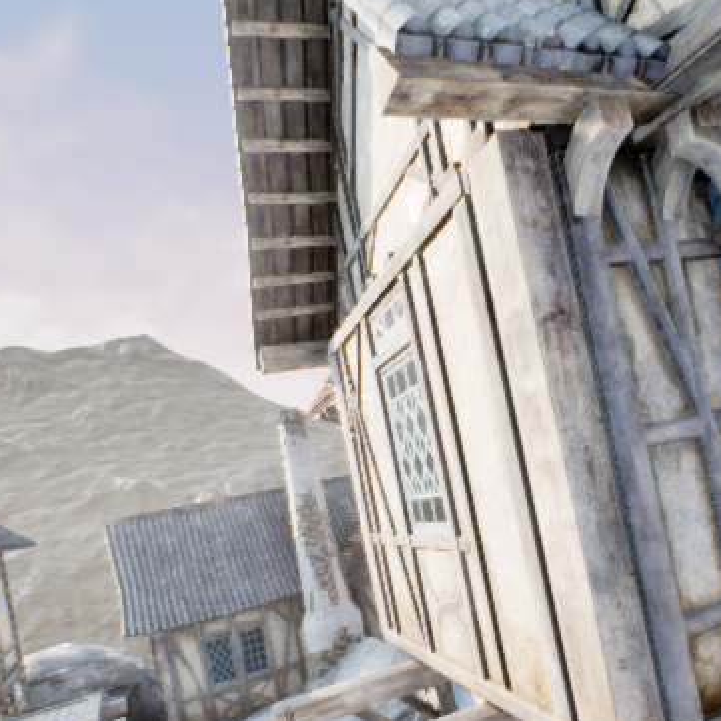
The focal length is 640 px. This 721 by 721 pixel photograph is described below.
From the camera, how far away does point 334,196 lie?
256 inches

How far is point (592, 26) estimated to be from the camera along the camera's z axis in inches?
112

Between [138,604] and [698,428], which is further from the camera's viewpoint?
[138,604]

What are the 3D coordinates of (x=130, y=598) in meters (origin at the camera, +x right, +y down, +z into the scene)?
(-5.90, 6.28, 16.95)

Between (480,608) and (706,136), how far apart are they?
2875 millimetres

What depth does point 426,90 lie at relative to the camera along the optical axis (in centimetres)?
259

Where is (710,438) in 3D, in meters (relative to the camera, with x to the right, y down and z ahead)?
(1.71, 0.38, 2.90)

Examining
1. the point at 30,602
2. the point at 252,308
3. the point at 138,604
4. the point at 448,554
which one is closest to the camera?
the point at 448,554

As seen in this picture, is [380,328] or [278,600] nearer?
[380,328]

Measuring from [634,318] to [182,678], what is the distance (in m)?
17.1

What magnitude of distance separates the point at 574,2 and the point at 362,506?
4.41 meters

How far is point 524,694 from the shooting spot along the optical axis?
337 cm

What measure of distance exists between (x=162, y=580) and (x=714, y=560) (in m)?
17.1

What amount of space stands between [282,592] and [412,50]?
16956 millimetres

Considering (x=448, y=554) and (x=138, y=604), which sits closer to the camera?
(x=448, y=554)

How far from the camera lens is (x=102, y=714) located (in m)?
10.3

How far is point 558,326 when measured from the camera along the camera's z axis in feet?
9.57

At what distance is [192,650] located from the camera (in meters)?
16.8

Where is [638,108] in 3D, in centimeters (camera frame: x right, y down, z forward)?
(126, -111, 292)

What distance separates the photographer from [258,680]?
17.0 meters

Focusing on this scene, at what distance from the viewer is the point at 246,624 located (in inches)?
681

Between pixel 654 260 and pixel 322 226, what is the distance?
13.2ft

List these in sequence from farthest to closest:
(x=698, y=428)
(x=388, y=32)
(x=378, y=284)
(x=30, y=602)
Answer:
(x=30, y=602) → (x=378, y=284) → (x=698, y=428) → (x=388, y=32)
